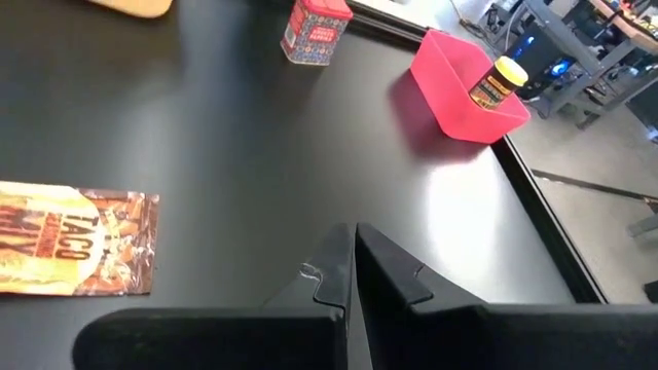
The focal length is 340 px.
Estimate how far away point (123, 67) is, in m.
0.331
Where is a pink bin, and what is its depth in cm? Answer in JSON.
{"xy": [451, 87], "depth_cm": 48.4}
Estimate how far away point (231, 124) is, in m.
0.344
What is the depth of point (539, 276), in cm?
40.2
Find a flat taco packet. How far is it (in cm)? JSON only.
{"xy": [71, 253], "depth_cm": 21.6}
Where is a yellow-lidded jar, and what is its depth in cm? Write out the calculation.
Location: (497, 83)
Edge pixels: (486, 73), (508, 95)
Apparent size = √((508 − 486)² + (95 − 73)²) = 31 px
Physical size ≈ 4.4 cm
Depth = focal length × physical size ÷ apparent size = 340 × 4.4 ÷ 31 = 48.3 cm
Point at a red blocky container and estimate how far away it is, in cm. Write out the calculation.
Location: (316, 29)
Edge pixels: (289, 21), (339, 38)
Apparent size = √((339 − 289)² + (38 − 21)²) = 53 px
Physical size ≈ 6.7 cm
Depth = focal length × physical size ÷ apparent size = 340 × 6.7 ÷ 53 = 43.0 cm
